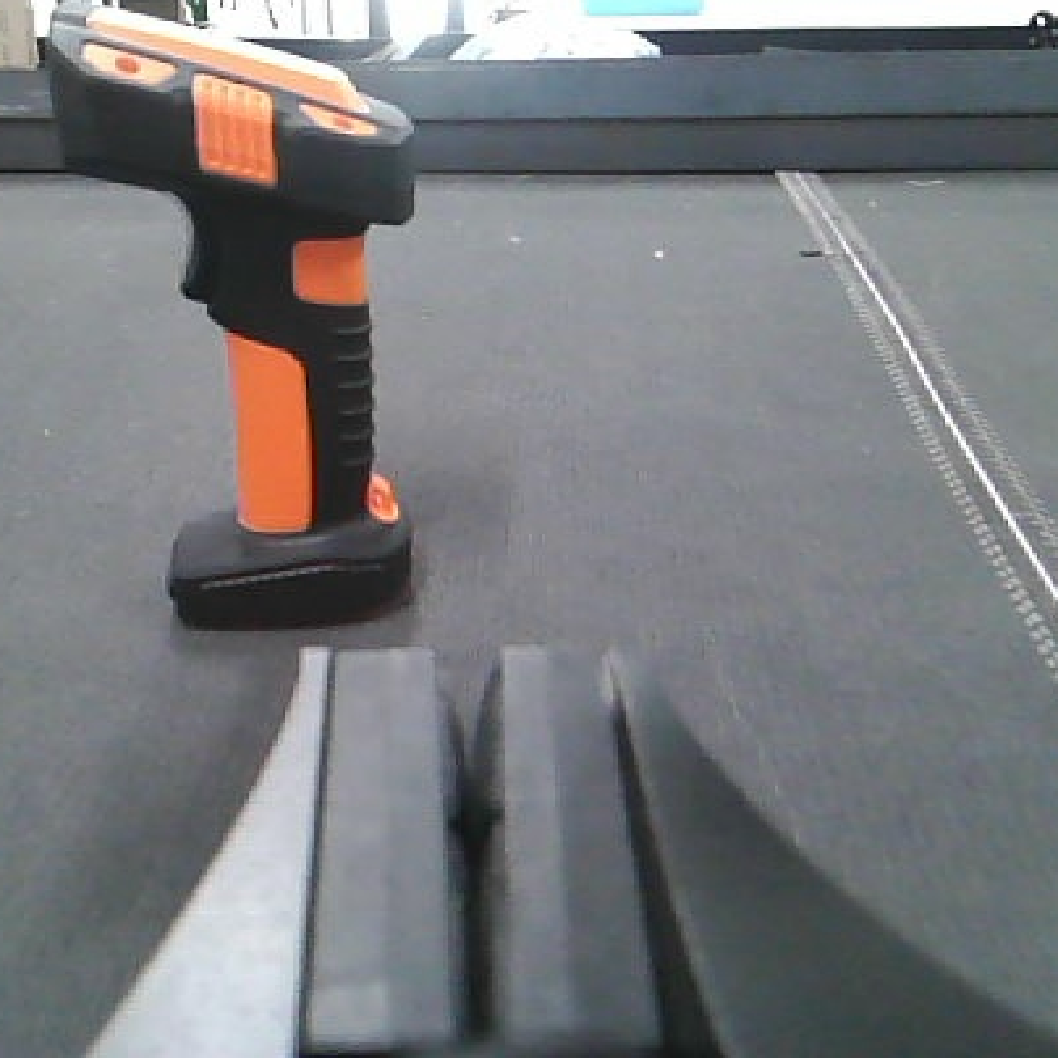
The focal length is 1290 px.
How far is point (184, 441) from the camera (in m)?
0.551
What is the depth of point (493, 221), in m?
0.855
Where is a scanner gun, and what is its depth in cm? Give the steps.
Pixel: (268, 302)
Endpoints: (226, 37), (247, 626)
Size in pixels = sqrt((247 - 226)^2 + (626 - 37)^2) = 589 px
True size ≈ 18.1 cm
Distance = focal length * true size / size in pixels = 1290 * 18.1 / 589 = 39.6 cm
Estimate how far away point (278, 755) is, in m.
0.097
